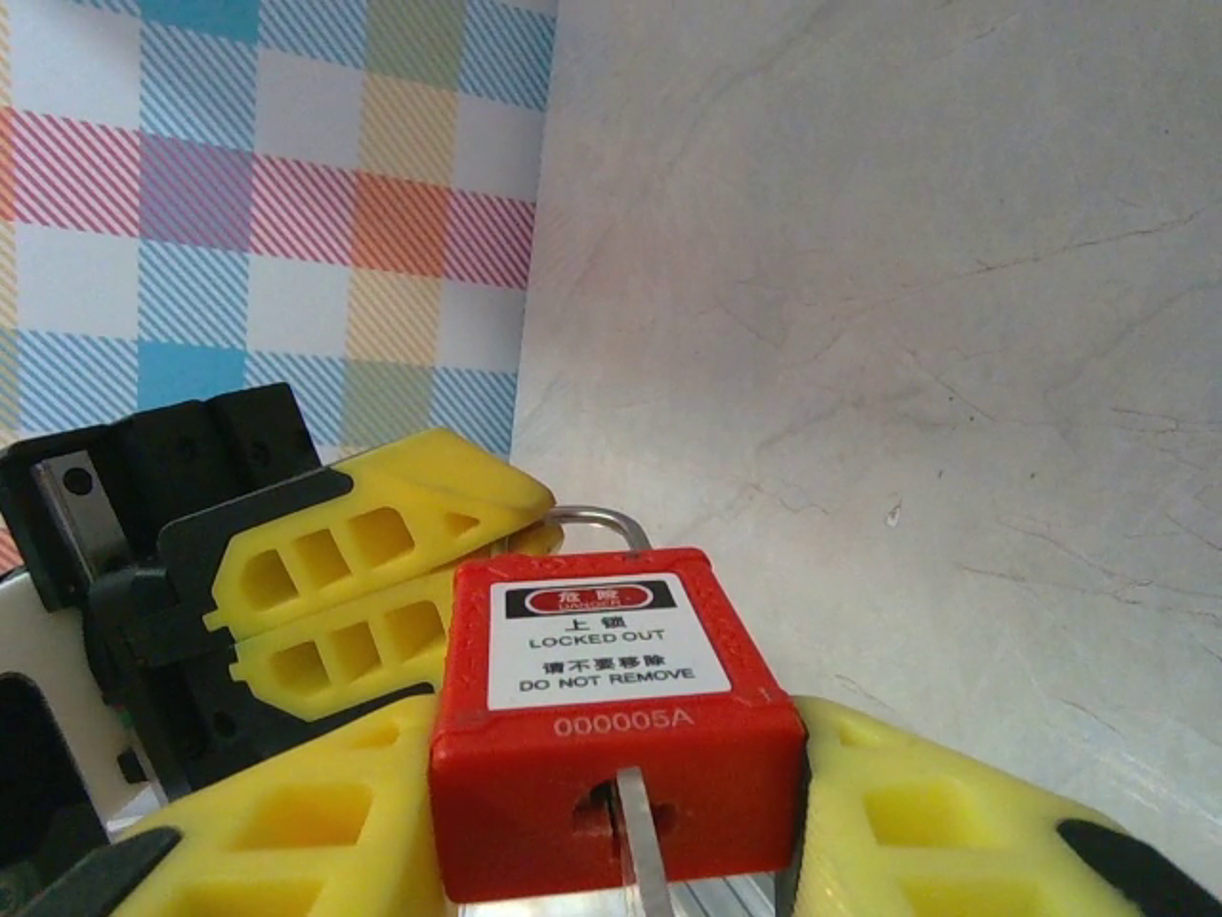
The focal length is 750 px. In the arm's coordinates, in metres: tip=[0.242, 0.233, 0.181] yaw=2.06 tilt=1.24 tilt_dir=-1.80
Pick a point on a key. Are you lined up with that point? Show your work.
Key: at (644, 841)
Going straight down, the gripper lands: right of the image
Error right in the image ≈ 0.021 m (measured parallel to the ground, though from here the point appears left of the landing spot)
Error up in the image ≈ -0.005 m
Image right, in the arm's axes = (cos(yaw), sin(yaw)) = (cos(2.06), sin(2.06)) = (-0.470, 0.883)
Image up, in the arm's axes = (-sin(yaw), cos(yaw)) = (-0.883, -0.470)
Move = error right · image right + error up · image up = 0.021 · (-0.470, 0.883) + (-0.005) · (-0.883, -0.470) = (-0.005, 0.021) m
Goal = tip + move = (0.242, 0.233) + (-0.005, 0.021) = (0.237, 0.254) m
Length of the move = √((-0.005)² + 0.021²) = 0.022 m
Lined up (within 0.02 m)? 0.022 ≥ 0.02, so no
